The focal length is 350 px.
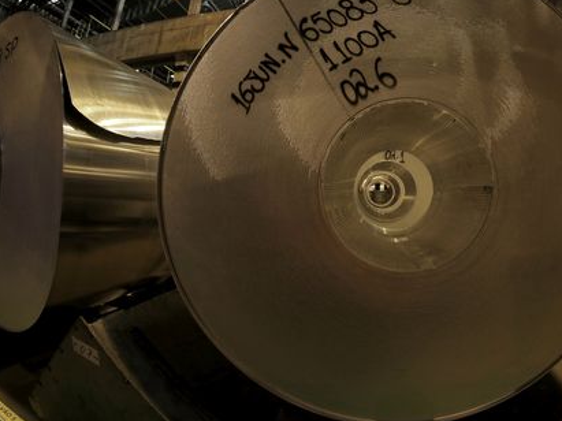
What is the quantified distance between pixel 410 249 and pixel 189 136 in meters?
0.57

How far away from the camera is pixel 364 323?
32.5 inches

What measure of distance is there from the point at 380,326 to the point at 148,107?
4.17 feet

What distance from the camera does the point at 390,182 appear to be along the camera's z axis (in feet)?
2.72

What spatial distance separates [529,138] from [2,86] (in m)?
1.79

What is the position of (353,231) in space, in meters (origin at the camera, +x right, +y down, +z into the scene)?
(0.18, 0.05, 0.80)

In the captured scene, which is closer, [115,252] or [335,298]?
[335,298]

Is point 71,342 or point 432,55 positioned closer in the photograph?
point 432,55

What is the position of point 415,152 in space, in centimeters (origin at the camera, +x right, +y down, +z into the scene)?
(34, -14, 79)

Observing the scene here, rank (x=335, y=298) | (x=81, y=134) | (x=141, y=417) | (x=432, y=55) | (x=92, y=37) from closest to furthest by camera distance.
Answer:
(x=432, y=55)
(x=335, y=298)
(x=141, y=417)
(x=81, y=134)
(x=92, y=37)

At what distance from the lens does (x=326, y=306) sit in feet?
2.75

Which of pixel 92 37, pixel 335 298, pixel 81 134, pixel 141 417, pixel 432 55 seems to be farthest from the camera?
pixel 92 37

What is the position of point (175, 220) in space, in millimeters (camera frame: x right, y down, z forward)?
(-211, 12, 870)

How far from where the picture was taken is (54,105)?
1.29 m

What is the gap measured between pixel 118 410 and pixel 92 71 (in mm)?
1067

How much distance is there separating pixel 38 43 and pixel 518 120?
5.10ft

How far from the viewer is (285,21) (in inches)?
30.0

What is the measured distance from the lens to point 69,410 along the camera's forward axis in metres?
1.26

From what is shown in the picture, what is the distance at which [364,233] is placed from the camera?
2.63 feet

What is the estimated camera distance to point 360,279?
31.9 inches

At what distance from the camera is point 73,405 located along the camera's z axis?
124 cm

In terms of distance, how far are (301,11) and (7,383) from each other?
1.73 metres
